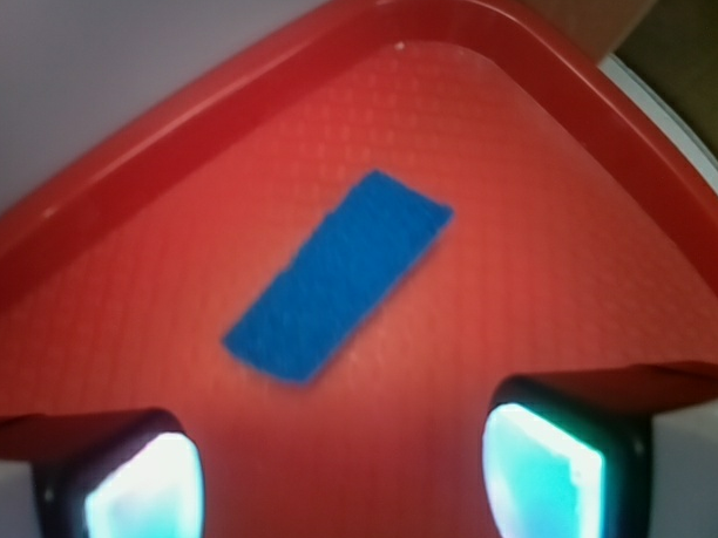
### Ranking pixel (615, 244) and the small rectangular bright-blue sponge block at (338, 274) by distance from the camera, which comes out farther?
Pixel (615, 244)

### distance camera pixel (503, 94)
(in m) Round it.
~0.15 metres

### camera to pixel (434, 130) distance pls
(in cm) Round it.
~14 centimetres

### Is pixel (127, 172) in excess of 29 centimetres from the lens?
No

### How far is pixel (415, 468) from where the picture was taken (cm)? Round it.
~12 centimetres

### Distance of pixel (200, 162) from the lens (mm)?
~132 millimetres

